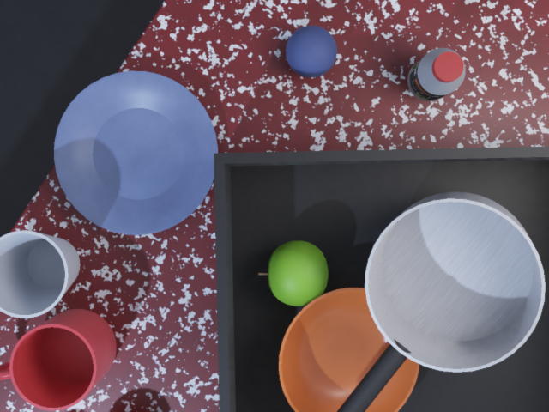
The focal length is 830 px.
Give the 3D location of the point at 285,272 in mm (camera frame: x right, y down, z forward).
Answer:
(11, 71, 889)

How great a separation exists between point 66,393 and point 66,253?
162 millimetres

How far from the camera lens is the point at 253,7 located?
953 millimetres

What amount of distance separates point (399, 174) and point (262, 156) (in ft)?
0.639

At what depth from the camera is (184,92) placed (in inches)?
36.81

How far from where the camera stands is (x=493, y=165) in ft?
3.131

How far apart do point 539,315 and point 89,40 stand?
1.284 m

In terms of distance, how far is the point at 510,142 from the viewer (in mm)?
957

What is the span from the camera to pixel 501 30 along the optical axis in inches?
37.54

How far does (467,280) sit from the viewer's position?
887mm

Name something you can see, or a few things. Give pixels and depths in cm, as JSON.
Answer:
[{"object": "mug", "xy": [61, 360], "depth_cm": 95.9}, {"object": "cup", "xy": [34, 272], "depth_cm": 95.7}]

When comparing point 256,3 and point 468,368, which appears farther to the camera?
point 256,3

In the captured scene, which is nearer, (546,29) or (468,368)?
(468,368)

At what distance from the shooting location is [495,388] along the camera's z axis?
0.961 m

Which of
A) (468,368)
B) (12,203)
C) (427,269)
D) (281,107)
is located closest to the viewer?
(468,368)

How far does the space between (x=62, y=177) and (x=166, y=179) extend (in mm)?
117

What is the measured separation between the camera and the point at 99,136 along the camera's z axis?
0.953 m

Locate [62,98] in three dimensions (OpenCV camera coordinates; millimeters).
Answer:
(-459, -233, 1796)
